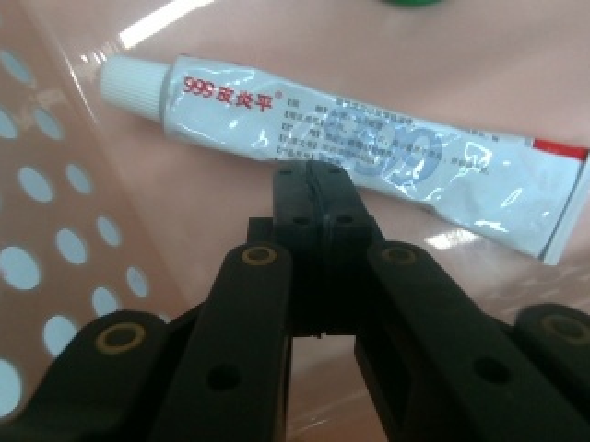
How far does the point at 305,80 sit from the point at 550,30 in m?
0.068

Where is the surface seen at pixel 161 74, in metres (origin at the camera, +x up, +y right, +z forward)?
(0.040, -0.036, 0.107)

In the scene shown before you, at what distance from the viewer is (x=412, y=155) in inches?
4.35

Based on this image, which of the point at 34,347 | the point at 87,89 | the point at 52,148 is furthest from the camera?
the point at 87,89

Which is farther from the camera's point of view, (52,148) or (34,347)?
(52,148)

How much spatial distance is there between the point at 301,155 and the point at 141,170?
0.049m

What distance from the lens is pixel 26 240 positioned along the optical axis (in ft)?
0.248

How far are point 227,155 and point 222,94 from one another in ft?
0.064

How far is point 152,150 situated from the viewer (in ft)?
0.391

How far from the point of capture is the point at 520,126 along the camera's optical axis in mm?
116

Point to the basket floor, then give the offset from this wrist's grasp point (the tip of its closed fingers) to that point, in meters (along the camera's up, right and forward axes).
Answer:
(541, 56), offset (0.041, 0.066, 0.004)

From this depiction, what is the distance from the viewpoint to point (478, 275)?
0.126 metres

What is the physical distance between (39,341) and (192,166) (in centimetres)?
6.5

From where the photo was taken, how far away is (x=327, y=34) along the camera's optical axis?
113 millimetres

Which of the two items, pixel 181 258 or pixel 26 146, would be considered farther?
pixel 181 258

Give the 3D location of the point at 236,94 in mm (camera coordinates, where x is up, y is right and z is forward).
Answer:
(34, -15, 106)

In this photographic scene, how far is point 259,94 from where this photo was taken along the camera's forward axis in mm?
106

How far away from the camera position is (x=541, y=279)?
124mm

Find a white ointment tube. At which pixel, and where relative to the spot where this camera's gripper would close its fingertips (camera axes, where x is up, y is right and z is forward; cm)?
(356, 139), offset (1.8, 1.4, 0.2)
